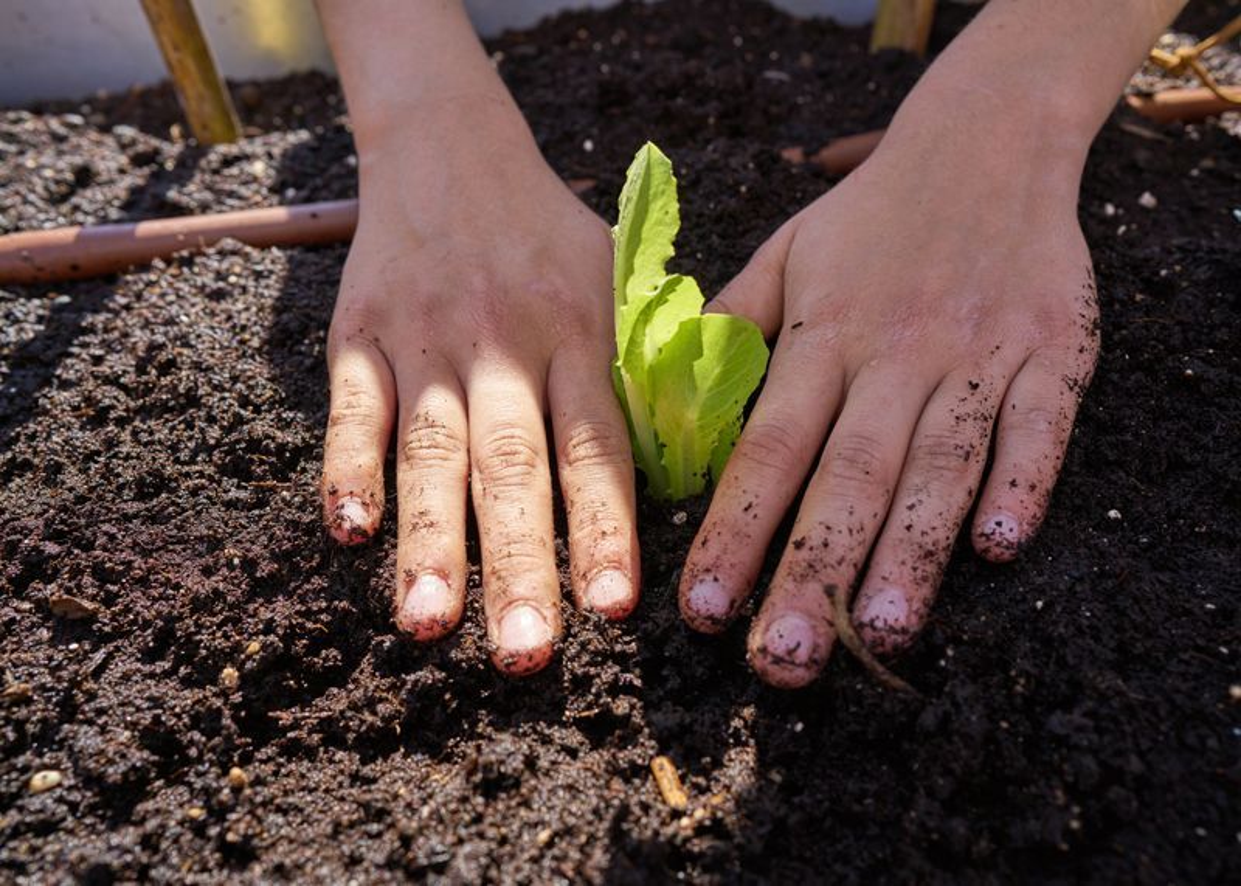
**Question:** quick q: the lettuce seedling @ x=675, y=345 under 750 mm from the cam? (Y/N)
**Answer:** Y

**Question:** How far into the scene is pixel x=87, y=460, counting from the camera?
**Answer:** Measured from the camera, pixel x=87, y=460 is 414 mm away.

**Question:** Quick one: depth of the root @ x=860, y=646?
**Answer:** From the lens, the root @ x=860, y=646 is about 320 mm away.

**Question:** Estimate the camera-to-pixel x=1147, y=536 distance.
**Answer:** From the lens, pixel x=1147, y=536 is about 359 mm away.

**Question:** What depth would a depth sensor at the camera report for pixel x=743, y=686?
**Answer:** The distance from the camera to pixel x=743, y=686 is 337 mm.

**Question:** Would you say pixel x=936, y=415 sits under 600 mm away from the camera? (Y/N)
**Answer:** Y

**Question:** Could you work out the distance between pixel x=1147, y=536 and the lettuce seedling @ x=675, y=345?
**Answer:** Measured in 3D, the distance from pixel x=1147, y=536 to the lettuce seedling @ x=675, y=345 is 146 mm.

